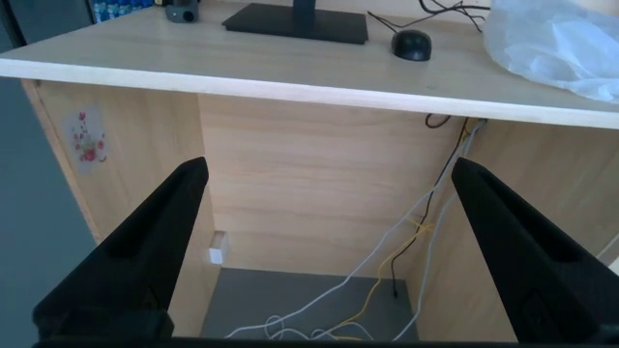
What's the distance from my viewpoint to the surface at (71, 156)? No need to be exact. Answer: That's 41 cm.
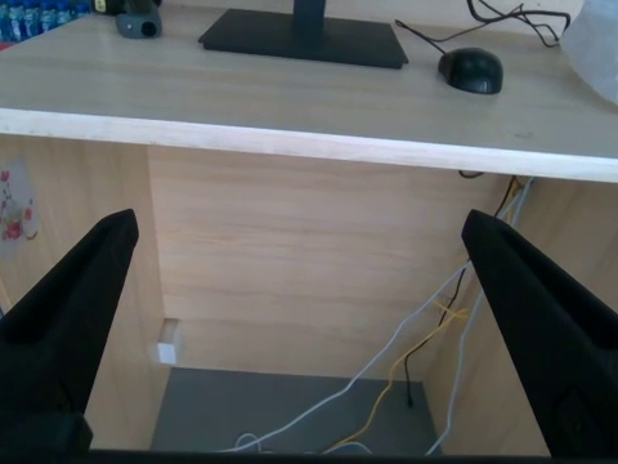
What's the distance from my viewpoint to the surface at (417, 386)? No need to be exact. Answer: That's 121 cm.
